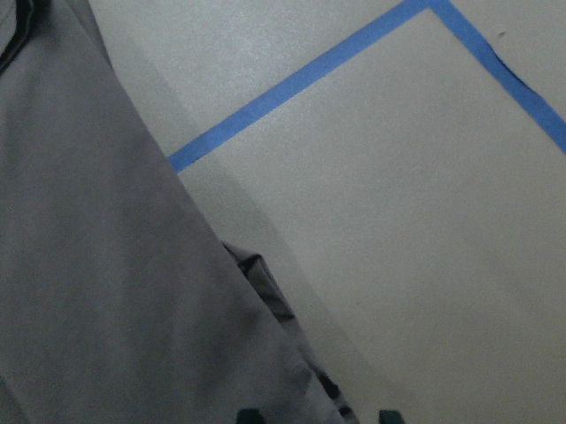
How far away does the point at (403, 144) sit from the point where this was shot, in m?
0.192 m
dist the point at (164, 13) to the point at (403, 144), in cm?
14.8 cm
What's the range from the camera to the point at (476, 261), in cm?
17.7 cm
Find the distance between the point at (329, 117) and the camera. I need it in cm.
20.0 cm
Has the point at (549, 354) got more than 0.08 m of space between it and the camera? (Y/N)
Y
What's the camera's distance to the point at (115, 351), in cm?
18.6 cm
